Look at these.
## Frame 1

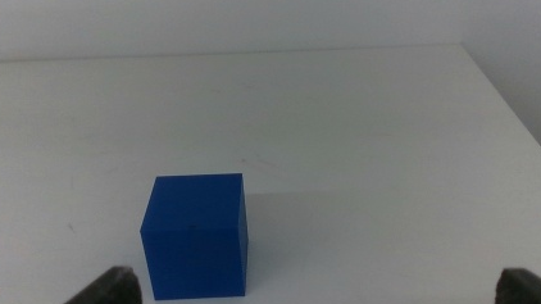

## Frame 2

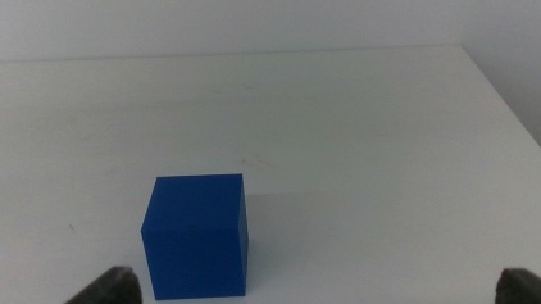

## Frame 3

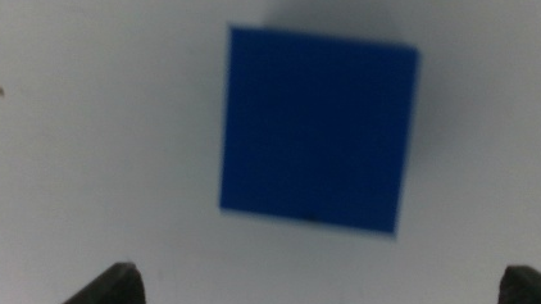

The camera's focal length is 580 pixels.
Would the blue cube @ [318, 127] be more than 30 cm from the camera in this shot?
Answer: no
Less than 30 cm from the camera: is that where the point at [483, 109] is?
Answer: yes
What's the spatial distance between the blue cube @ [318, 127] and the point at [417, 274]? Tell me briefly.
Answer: Roughly 8.6 cm.
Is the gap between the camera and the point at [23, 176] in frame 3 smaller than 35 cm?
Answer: yes
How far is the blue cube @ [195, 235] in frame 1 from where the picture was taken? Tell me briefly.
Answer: Roughly 29.7 cm from the viewpoint.
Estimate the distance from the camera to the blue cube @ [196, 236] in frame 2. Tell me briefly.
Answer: Its depth is about 29.8 cm.
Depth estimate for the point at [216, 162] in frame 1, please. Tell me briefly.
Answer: About 44.4 cm.
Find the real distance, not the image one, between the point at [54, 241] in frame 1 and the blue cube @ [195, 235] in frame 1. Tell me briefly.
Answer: Best guess: 12.3 cm.
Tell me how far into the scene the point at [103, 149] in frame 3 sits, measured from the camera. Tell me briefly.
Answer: About 21.8 cm.
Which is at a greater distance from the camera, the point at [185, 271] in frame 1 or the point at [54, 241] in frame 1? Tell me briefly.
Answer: Farther: the point at [54, 241] in frame 1
